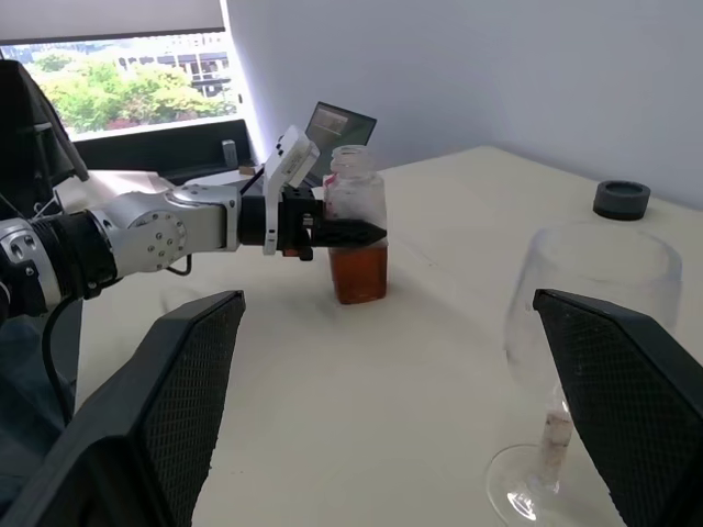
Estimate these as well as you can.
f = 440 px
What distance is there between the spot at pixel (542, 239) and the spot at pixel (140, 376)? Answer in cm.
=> 19.0 centimetres.
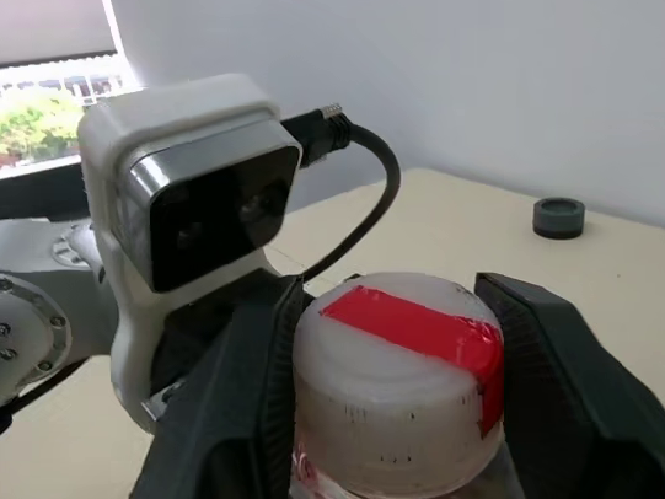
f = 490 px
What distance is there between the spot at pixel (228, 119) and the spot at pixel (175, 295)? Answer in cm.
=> 6.0 centimetres.
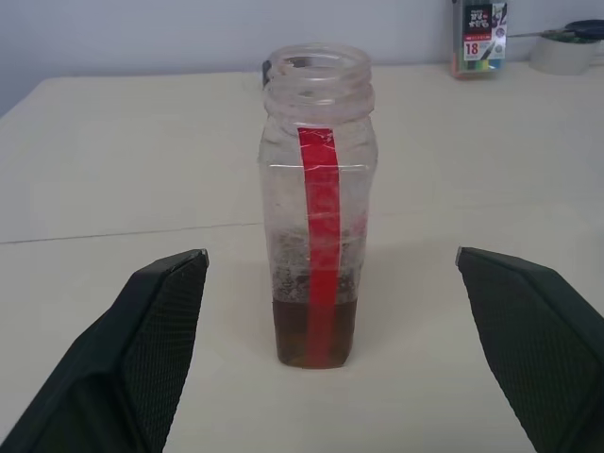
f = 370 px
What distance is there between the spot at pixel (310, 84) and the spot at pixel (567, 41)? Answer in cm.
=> 63.8 centimetres.
